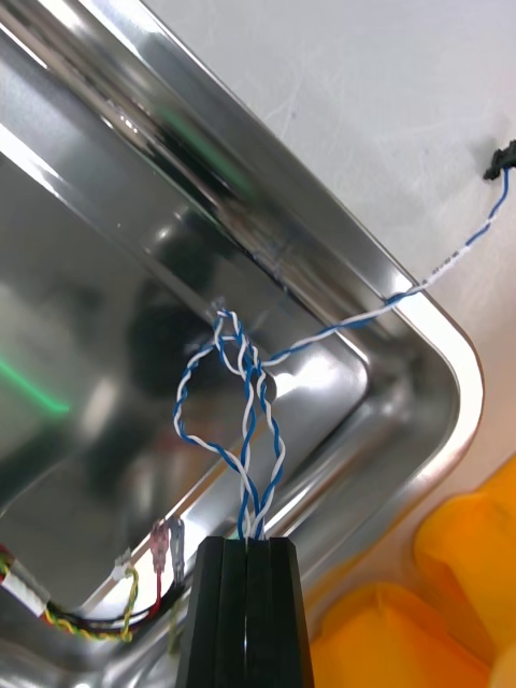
(1) How far back from the lens is the point at [273, 201]?
a: 126 millimetres
b: 198 millimetres
c: 312 millimetres
Solution: a
(2) What's the range from the camera to the point at [285, 10]?
a: 138 millimetres
b: 87 millimetres
Solution: a
(3) In this image, is the point at [423, 200] over 110 millimetres away from the camera?
a: No
b: Yes
Solution: b
(4) Next: the point at [194, 506] or the point at [114, 262], which is closer to the camera?
a: the point at [114, 262]
b: the point at [194, 506]
Solution: a
(5) Estimate depth: the point at [185, 115].
a: 118 millimetres
b: 33 millimetres
c: 225 millimetres
d: 62 millimetres
Solution: a
(6) i need the depth for the point at [436, 190]
a: 319 millimetres
b: 157 millimetres
c: 78 millimetres
d: 38 millimetres
Solution: b
(7) Judging from the image, how far is the point at [273, 201] from the point at [285, 10]?
a: 100 millimetres
b: 47 millimetres
c: 32 millimetres
d: 68 millimetres
Solution: d
